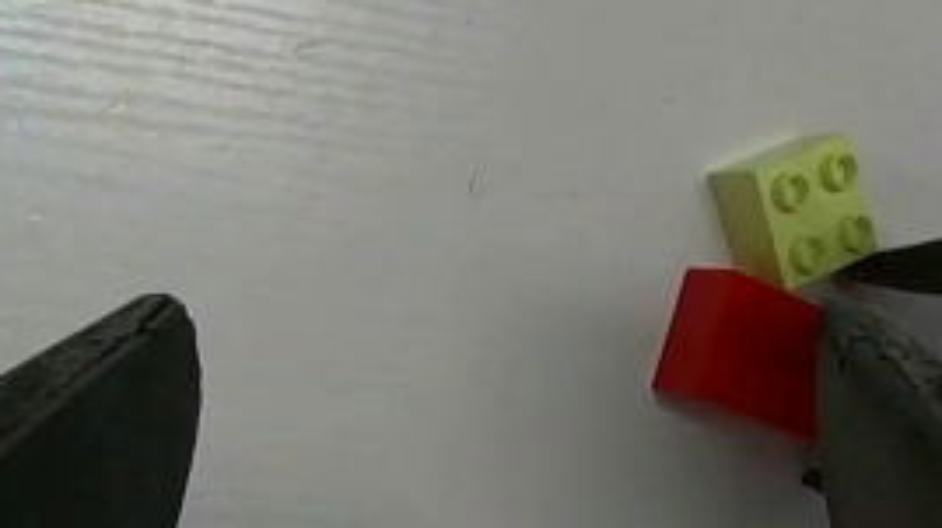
### Would a gripper nudging the yellow brick at (793, 201) straight to the image's closest side edge push it right or left?
right

### Turn this picture through a full turn: is the yellow brick at (793, 201) then on the right or left of it?
right

